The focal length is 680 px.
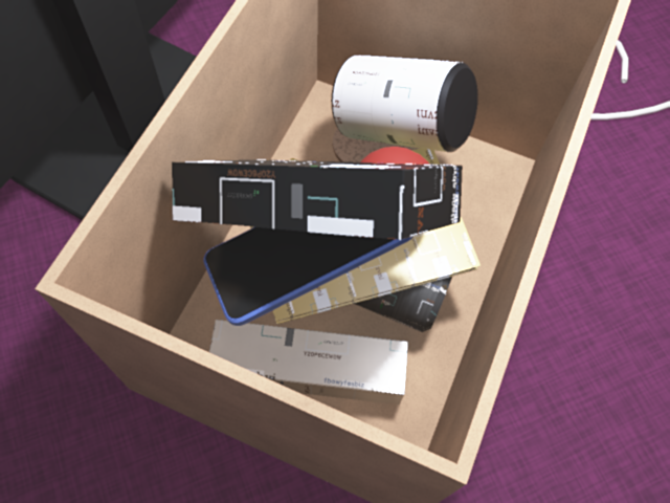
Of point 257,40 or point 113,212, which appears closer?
point 113,212

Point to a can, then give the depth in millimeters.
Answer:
(405,102), 556 millimeters

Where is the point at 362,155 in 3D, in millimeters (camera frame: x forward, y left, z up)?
(652, -27, 92)

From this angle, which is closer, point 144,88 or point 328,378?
point 328,378

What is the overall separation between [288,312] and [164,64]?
13.60 inches

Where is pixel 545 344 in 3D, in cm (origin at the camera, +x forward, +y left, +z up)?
(61.4, -19.0, -8.3)

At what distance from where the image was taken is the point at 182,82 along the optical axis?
1.496 feet

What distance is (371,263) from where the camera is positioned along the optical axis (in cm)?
55.8

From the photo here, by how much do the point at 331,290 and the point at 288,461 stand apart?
0.469 feet

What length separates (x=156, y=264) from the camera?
1.700ft

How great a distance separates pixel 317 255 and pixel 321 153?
0.24m

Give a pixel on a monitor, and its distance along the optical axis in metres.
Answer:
[61, 77], 0.564 metres

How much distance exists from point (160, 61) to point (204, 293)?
27.5 centimetres

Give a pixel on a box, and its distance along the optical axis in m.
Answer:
[319,196], 0.404 m

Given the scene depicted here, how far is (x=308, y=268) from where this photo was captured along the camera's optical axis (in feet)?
1.53

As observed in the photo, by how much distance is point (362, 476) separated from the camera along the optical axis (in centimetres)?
46.0

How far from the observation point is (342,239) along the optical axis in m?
0.47

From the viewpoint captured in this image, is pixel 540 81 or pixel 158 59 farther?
pixel 158 59

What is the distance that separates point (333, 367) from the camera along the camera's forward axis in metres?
0.56

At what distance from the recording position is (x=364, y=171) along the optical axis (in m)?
0.39
